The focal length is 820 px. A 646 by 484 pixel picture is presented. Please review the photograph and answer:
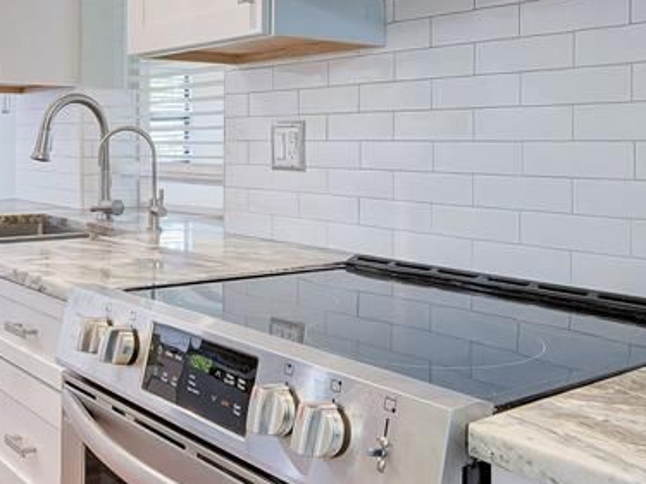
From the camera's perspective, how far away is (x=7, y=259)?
171 cm

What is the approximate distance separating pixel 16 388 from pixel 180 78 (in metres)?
1.26

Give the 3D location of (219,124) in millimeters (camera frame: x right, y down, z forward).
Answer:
(-322, -360, 2455)

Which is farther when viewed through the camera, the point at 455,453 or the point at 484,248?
the point at 484,248

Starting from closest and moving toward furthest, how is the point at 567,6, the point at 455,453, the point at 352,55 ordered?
the point at 455,453, the point at 567,6, the point at 352,55

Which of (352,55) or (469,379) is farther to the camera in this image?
(352,55)

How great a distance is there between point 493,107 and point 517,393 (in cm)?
79

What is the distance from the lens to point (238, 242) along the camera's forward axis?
2032mm

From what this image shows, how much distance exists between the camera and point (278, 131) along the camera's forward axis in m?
2.02

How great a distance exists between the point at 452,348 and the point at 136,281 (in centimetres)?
64

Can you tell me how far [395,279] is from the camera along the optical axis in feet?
5.30

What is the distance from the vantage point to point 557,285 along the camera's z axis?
4.86ft

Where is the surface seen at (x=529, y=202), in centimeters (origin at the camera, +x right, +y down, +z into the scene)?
(36, -8, 152)

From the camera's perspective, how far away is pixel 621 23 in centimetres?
137

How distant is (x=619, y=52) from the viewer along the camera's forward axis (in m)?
1.38

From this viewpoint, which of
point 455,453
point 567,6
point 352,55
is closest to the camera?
point 455,453

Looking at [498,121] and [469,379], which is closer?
[469,379]

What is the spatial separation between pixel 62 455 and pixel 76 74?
5.59ft

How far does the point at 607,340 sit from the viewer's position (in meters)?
1.16

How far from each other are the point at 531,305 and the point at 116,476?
0.71 m

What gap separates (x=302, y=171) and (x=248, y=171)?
0.21m

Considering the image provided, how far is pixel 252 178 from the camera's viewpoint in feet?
6.95

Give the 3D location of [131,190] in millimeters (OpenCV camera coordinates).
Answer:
(-667, -182, 2767)
